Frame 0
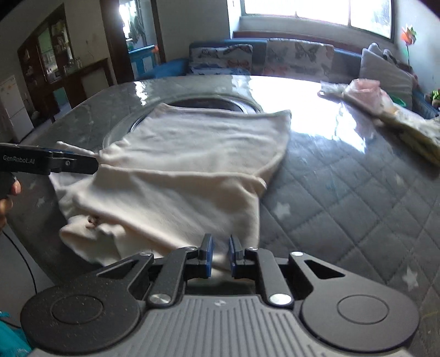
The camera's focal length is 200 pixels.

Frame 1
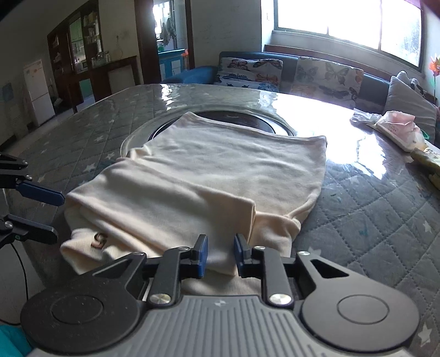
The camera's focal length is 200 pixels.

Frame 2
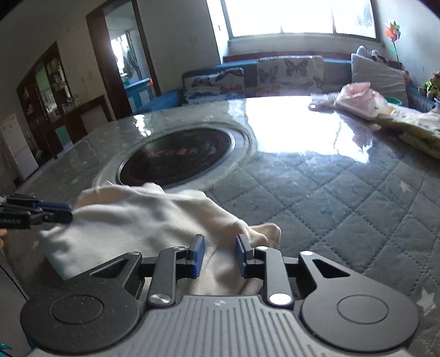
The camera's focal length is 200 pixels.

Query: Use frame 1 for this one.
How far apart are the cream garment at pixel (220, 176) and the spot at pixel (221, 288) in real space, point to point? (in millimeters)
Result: 158 millimeters.
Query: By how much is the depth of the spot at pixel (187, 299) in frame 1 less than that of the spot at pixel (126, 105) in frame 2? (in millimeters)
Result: 2525 millimeters.
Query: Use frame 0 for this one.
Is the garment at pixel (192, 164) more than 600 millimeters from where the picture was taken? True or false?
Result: False.
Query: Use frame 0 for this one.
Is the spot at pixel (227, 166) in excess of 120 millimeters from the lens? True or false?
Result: True.
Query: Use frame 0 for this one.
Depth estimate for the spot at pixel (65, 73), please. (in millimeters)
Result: 1929 millimeters.
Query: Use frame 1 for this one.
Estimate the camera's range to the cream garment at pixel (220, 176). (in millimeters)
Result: 264 millimeters.
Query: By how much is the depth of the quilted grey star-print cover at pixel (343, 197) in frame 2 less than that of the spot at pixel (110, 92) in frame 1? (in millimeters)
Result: 2471 millimeters.
